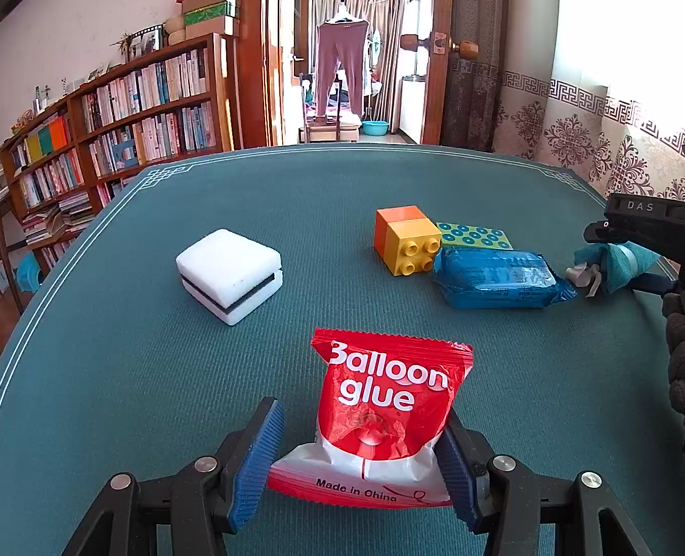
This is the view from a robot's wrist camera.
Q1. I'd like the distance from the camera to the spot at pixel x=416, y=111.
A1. 346.2 centimeters.

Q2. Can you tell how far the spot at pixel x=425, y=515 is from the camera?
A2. 9.6 centimeters.

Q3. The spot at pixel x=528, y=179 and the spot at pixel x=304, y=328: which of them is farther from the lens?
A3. The spot at pixel x=528, y=179.

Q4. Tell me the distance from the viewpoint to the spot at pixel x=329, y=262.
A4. 22.2 centimeters.

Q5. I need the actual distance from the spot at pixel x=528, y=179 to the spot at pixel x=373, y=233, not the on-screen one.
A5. 30.9 centimeters.

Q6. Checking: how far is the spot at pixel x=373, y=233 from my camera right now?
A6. 25.0 centimeters.

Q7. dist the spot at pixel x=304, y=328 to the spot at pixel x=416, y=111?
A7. 403.9 centimeters.

